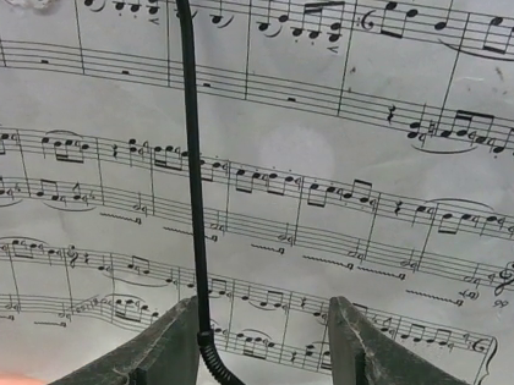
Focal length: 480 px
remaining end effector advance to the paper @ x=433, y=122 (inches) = 0.6
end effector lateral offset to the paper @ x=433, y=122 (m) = right 0.042
